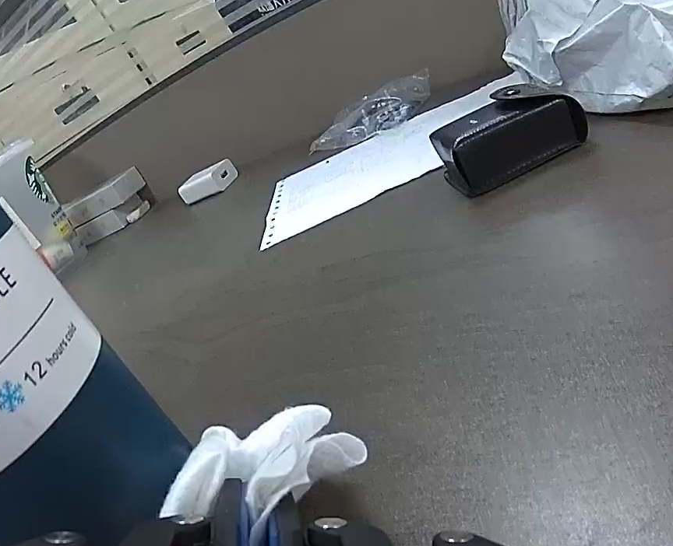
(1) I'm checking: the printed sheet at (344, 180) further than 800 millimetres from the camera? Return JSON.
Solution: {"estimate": false}
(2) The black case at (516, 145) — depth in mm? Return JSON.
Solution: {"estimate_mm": 278}
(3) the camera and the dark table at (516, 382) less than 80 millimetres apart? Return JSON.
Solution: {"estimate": false}
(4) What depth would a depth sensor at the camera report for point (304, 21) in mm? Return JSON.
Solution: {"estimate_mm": 509}
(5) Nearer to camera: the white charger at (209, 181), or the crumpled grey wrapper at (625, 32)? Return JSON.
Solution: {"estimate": "crumpled grey wrapper"}
